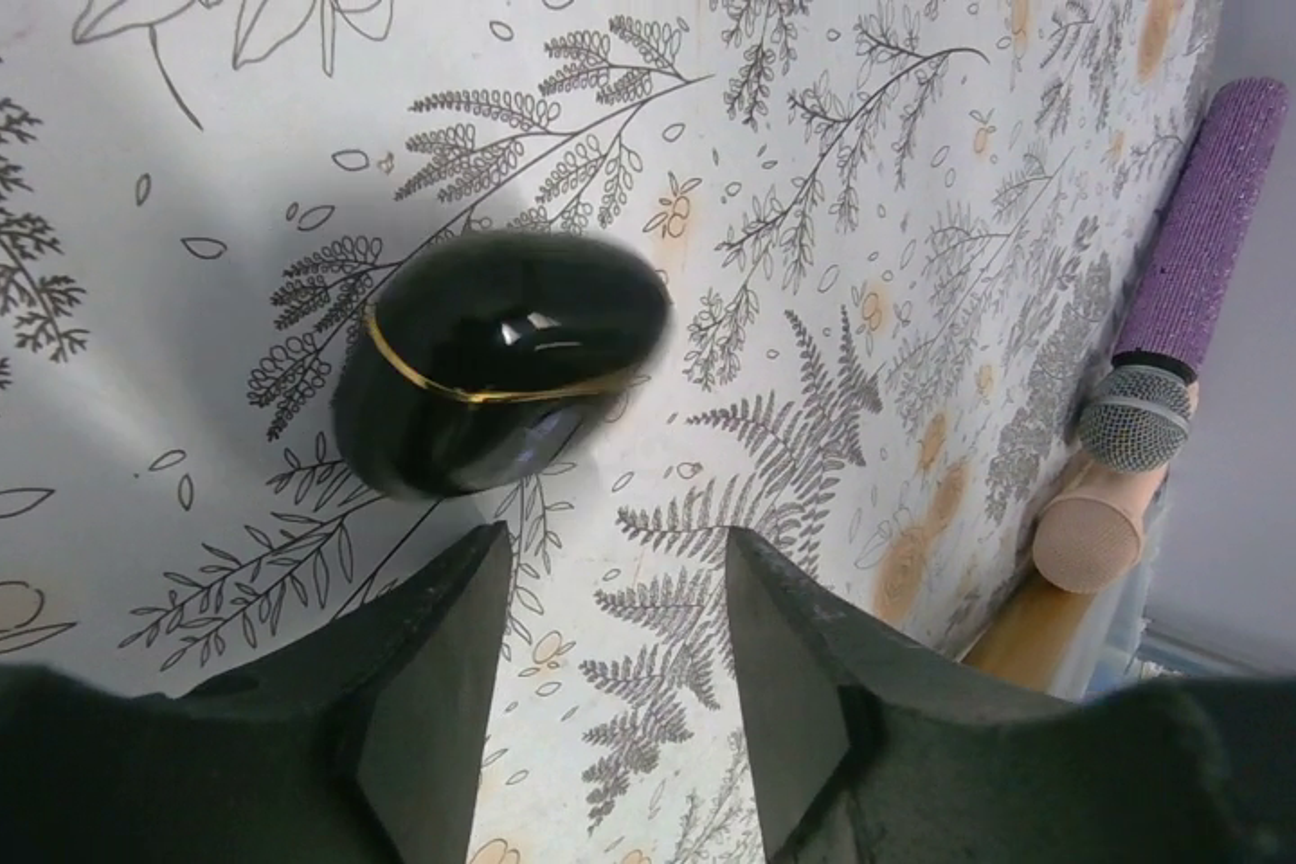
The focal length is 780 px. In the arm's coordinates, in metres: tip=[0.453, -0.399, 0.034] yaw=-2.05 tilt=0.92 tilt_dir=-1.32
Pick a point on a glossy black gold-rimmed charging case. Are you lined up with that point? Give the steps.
Glossy black gold-rimmed charging case: pixel (515, 324)
Spot straight below the gripper: (550, 510)
Offset right in the picture ≈ -0.033 m
Offset up in the picture ≈ 0.047 m
Picture right, in the arm's axes = (cos(yaw), sin(yaw)) = (cos(-2.05), sin(-2.05)) = (-0.461, -0.887)
Picture up, in the arm's axes = (-sin(yaw), cos(yaw)) = (0.887, -0.461)
Move = offset right × picture right + offset up × picture up = -0.033 × (-0.461, -0.887) + 0.047 × (0.887, -0.461) = (0.057, 0.008) m
Target = tip + move = (0.453, -0.399) + (0.057, 0.008) = (0.510, -0.391) m
Length of the move = √(0.057² + 0.008²) = 0.058 m
Lined up (within 0.02 m)? 0.058 ≥ 0.02, so no
